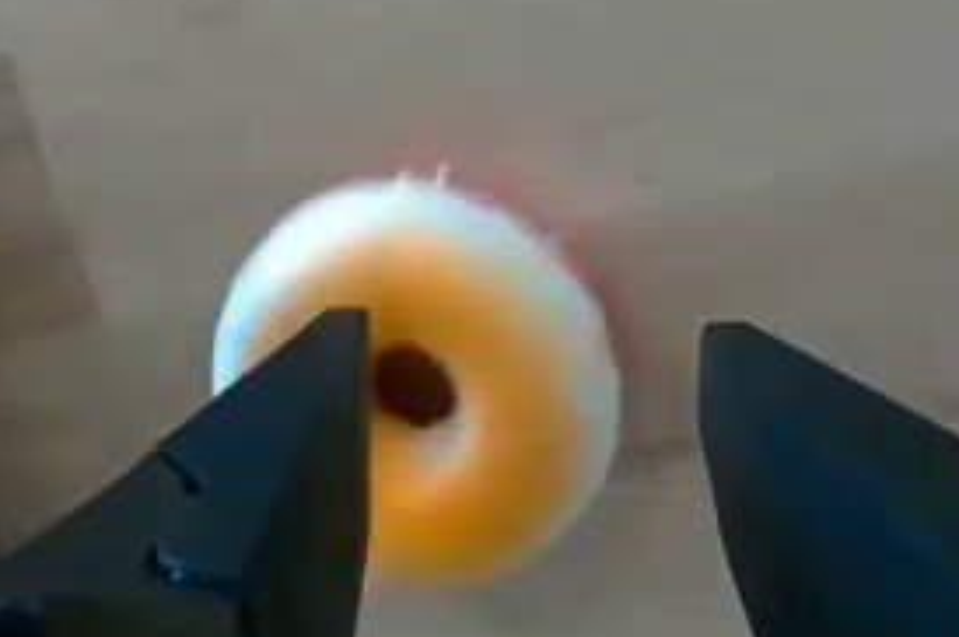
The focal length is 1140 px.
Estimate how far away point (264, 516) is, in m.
0.066
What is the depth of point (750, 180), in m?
0.128
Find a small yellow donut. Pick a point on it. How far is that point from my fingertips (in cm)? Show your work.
Where the fingertips would meet: at (552, 364), depth ≈ 11.0 cm
Small yellow donut: at (404, 250), depth ≈ 12.7 cm
Forward = object depth - fingertip depth = 12.7 - 11.0 = 1.7 cm
Right of the fingertips ≈ -1.5 cm
Down from the fingertips ≈ -1.0 cm
Distance = sqrt(forward^2 + right^2 + down^2) = sqrt(1.7^2 + (-1.5)^2 + (-1.0)^2) = 2.5 cm
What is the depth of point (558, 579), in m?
0.149
